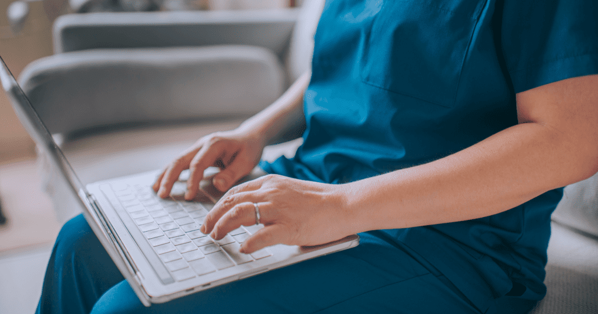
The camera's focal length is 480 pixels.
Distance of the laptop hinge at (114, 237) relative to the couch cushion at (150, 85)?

69.5 cm

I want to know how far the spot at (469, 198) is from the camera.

50.1 cm

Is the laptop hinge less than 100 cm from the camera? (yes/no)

yes

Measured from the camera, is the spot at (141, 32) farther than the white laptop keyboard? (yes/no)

yes

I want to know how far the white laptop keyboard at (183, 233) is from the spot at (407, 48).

33.9 cm

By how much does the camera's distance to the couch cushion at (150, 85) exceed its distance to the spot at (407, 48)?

59.7 cm

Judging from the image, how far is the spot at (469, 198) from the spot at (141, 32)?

106.5 cm

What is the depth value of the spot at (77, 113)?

108.9 cm

